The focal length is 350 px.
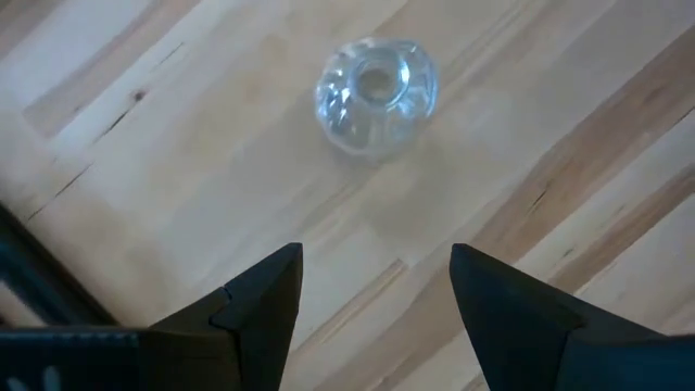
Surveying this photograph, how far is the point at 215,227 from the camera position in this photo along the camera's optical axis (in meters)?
0.235

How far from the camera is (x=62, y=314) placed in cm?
22.4

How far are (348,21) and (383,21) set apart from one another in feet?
0.076

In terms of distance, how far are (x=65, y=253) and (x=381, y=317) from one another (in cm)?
21.8

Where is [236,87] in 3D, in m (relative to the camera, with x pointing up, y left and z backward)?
(0.072, 0.074, -0.228)

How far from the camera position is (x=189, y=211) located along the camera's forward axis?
23.3 centimetres

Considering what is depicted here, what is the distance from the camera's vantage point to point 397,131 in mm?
231

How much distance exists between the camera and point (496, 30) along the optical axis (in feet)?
0.748

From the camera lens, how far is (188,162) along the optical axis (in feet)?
0.758

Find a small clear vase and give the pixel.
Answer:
(374, 92)

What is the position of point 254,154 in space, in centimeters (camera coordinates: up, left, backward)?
(2.9, 6.2, -23.1)

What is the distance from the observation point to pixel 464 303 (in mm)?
97

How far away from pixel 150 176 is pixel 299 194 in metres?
0.099

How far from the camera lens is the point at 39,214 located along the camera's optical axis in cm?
23.2

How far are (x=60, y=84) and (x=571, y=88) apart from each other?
335mm
